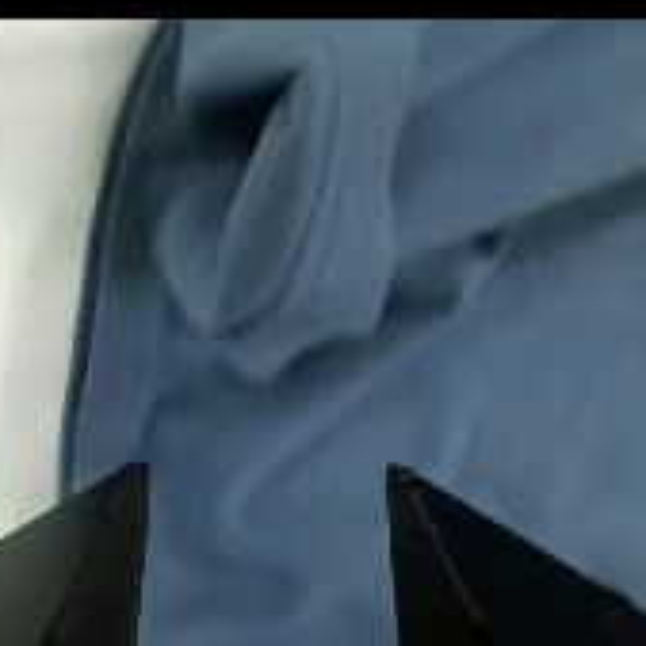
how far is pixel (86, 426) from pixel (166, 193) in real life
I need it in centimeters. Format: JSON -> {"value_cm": 5.9}
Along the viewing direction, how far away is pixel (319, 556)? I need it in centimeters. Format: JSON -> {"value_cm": 25.3}
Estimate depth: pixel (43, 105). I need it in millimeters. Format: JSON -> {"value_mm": 202}
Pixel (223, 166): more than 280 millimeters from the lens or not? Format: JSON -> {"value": false}
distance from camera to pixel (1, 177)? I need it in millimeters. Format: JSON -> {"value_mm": 201}
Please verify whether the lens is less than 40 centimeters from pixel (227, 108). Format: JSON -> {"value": true}
